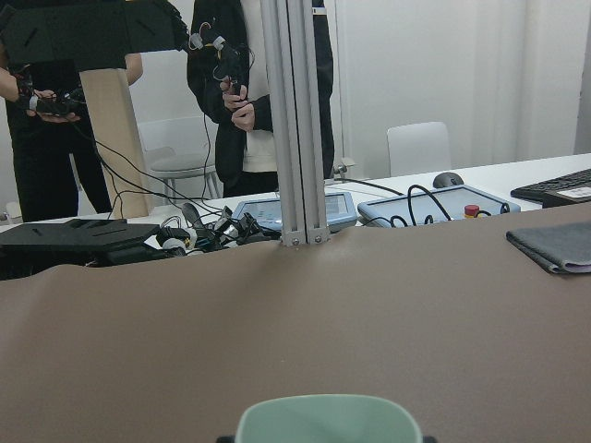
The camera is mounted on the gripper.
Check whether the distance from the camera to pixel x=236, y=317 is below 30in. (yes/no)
yes
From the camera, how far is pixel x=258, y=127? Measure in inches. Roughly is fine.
Somewhere near 55in.
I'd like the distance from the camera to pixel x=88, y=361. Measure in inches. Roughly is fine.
Somewhere near 16in.
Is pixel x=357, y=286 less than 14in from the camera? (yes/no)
no
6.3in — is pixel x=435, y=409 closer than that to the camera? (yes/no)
no
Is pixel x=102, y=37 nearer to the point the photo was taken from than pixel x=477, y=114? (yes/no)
yes
